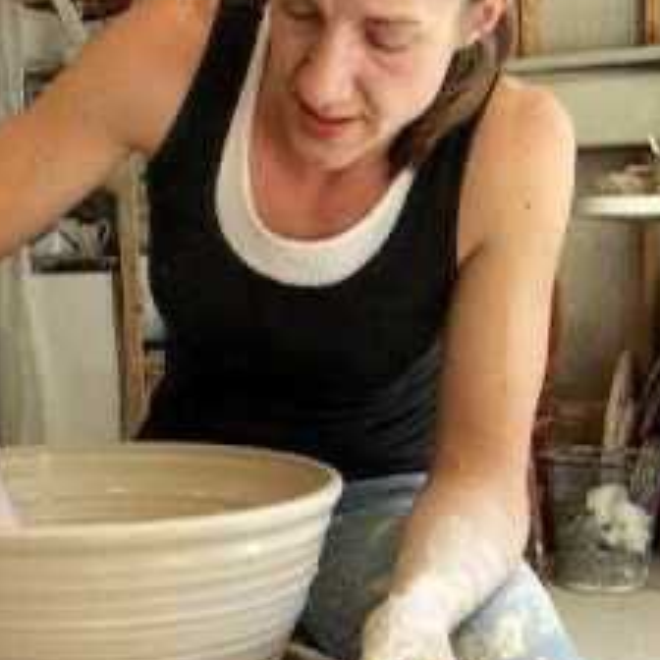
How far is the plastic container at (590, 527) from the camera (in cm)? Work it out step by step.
Edge pixels: (596, 446), (596, 592)
True span ≈ 35.5 cm
Span in pixels = 592 − 446 = 146 px
Focal length ≈ 1260 px
Distance = focal length × true span / span in pixels = 1260 × 35.5 / 146 = 306.4 cm
